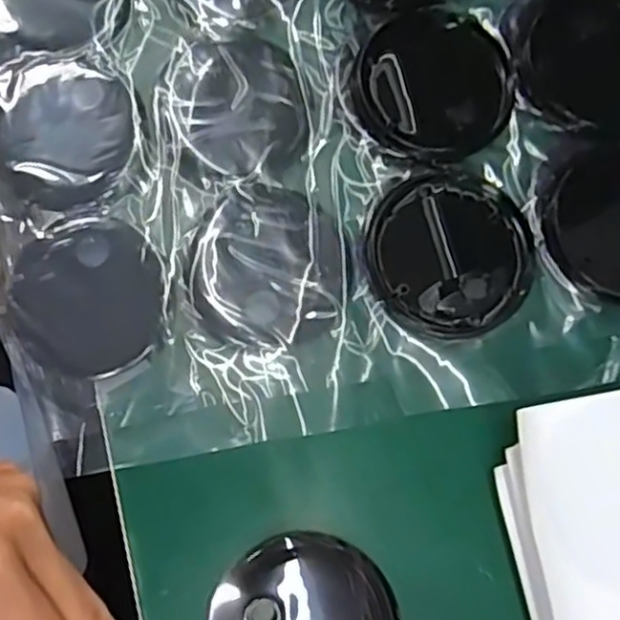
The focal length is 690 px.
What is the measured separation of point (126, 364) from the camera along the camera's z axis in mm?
308

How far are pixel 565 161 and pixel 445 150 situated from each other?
0.192 feet

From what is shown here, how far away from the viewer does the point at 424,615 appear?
30.8 centimetres

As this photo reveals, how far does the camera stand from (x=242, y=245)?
0.322 metres

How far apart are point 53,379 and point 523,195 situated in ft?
0.776

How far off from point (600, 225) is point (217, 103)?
0.630 feet

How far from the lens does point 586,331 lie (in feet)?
1.103

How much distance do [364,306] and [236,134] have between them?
4.06 inches

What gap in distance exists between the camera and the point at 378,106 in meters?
0.342

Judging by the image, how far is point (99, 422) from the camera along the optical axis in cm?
30.3

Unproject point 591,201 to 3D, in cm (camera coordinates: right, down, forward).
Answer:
(13.3, -5.1, 34.5)

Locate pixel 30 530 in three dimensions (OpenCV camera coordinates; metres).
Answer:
(-0.111, 0.088, 0.264)

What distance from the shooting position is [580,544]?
302 millimetres

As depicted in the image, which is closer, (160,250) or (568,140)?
(160,250)

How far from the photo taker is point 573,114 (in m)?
0.355

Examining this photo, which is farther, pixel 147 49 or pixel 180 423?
pixel 147 49

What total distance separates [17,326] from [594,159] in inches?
11.20

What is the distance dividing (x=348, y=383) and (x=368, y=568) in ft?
0.276

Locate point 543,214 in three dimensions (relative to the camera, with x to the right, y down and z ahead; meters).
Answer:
(0.110, -0.045, 0.342)

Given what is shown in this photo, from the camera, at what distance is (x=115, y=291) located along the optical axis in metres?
0.312
